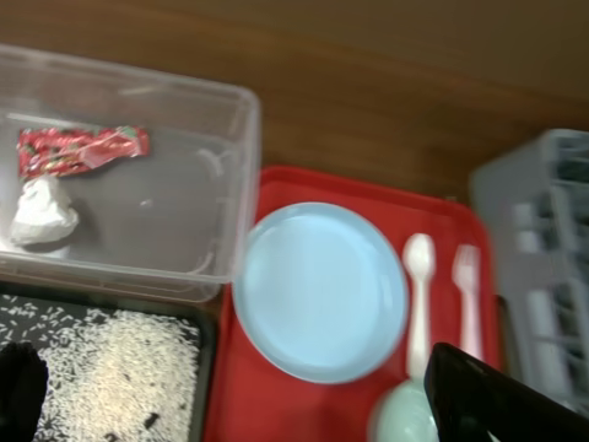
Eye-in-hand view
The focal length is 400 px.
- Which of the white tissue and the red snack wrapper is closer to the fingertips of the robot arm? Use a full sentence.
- The fingertips lie closer to one of the white tissue and the red snack wrapper: the white tissue.
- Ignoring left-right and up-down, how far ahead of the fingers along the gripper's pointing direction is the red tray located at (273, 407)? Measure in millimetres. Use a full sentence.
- The axial distance from the jaws to the red tray is 195 mm.
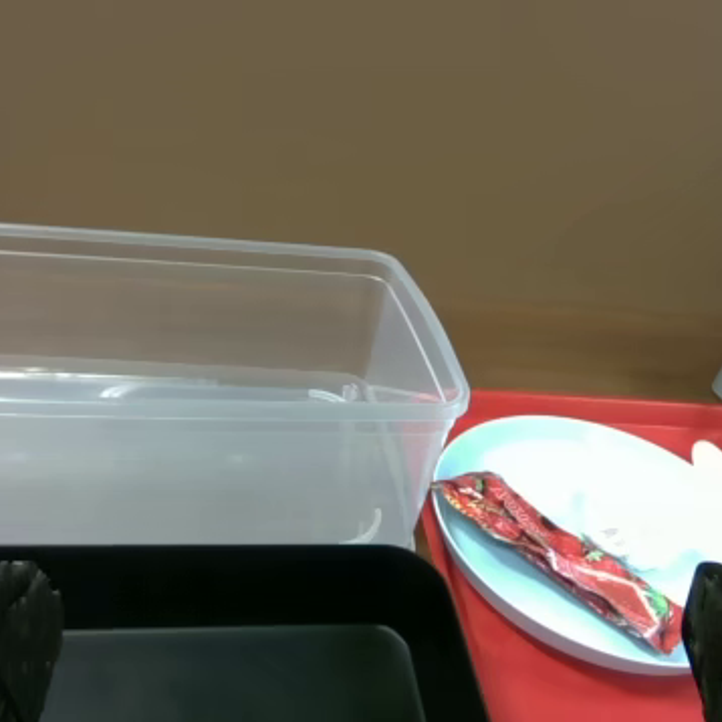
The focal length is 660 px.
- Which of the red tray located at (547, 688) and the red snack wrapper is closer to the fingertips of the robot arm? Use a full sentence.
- The fingertips lie closer to one of the red tray and the red snack wrapper: the red tray.
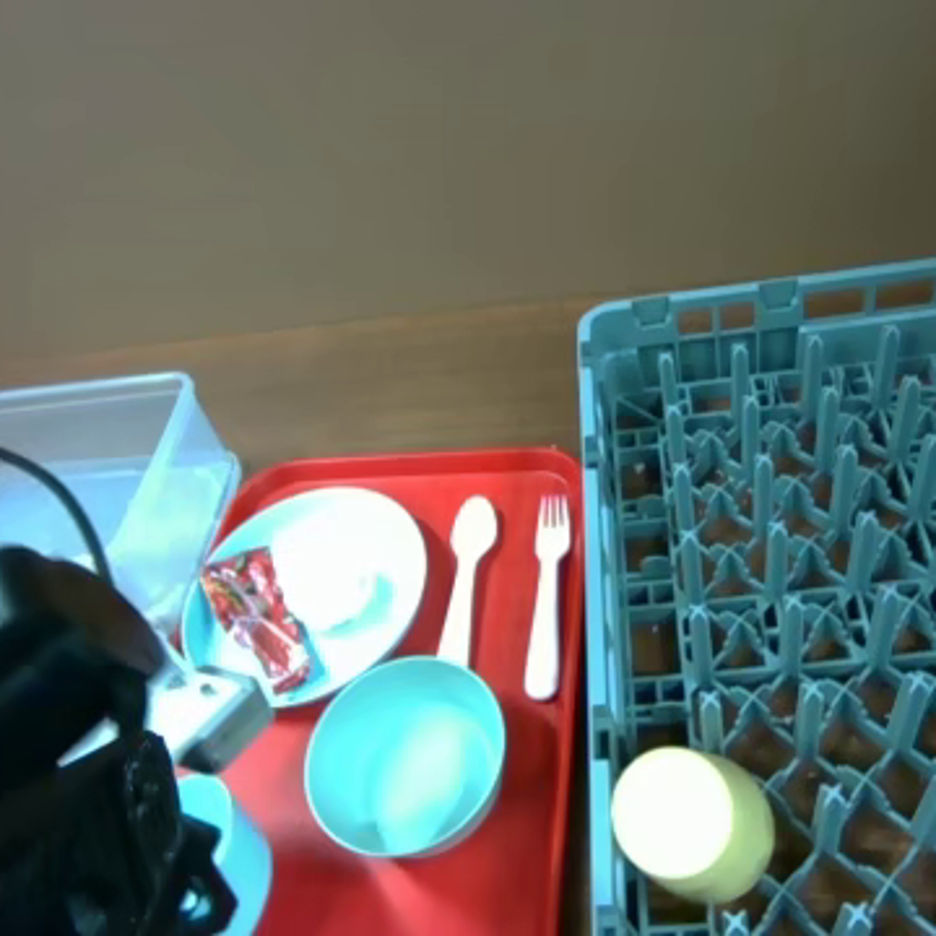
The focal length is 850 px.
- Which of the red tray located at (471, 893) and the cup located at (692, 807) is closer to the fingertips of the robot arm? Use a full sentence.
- The fingertips lie closer to one of the red tray and the cup located at (692, 807): the cup.
